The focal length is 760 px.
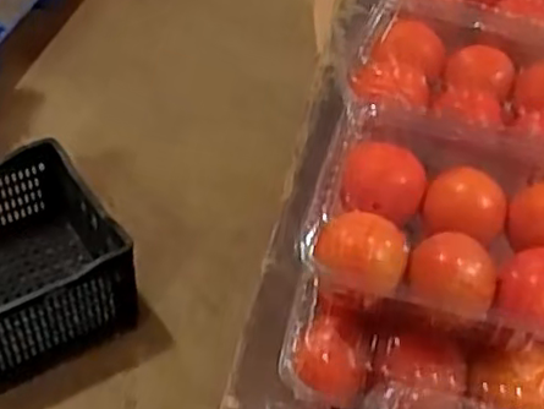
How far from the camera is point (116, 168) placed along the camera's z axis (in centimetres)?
183.3

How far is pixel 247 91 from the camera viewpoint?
2037mm

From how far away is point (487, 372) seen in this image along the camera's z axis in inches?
20.15

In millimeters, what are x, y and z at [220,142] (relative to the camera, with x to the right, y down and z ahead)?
(-126, -157, 1932)

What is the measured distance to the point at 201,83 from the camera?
204.0 centimetres

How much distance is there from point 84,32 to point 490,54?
1.63 metres

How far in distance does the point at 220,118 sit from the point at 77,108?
13.83 inches

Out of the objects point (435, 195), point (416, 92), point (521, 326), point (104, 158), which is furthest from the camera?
point (104, 158)

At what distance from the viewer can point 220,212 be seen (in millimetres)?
1790

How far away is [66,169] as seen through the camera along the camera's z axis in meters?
1.54

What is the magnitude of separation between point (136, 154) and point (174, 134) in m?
0.12

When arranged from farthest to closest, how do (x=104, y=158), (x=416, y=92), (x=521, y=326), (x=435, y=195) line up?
(x=104, y=158) → (x=416, y=92) → (x=435, y=195) → (x=521, y=326)

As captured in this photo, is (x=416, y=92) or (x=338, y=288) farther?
(x=416, y=92)

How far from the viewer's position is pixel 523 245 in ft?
1.65

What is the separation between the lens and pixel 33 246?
1.57m

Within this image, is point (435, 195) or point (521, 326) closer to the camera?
point (521, 326)

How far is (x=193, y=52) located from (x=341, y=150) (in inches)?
65.00

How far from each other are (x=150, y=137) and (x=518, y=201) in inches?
58.73

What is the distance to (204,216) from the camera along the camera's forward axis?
177.4 cm

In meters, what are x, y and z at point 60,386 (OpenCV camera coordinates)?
(-0.376, 0.324, 1.437)

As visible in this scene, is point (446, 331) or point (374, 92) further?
point (374, 92)

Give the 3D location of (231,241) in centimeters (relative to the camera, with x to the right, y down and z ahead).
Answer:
(-8.8, 8.2, 173.8)

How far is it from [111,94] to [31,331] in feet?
2.56
